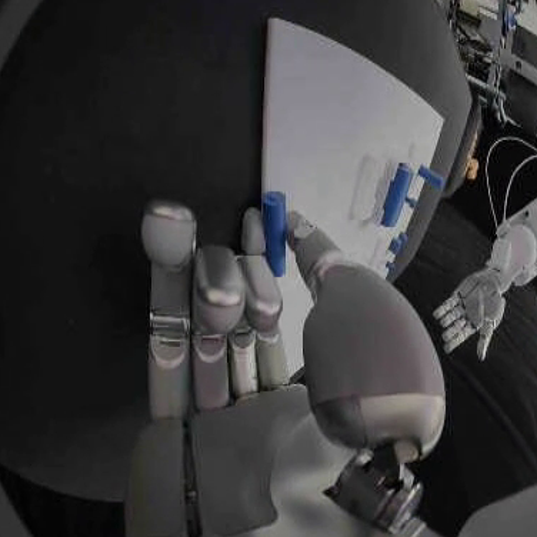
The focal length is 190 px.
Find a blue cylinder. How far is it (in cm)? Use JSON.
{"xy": [397, 190], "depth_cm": 17.9}
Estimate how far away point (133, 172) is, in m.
0.065
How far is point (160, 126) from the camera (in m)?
0.064
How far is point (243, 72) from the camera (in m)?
0.073
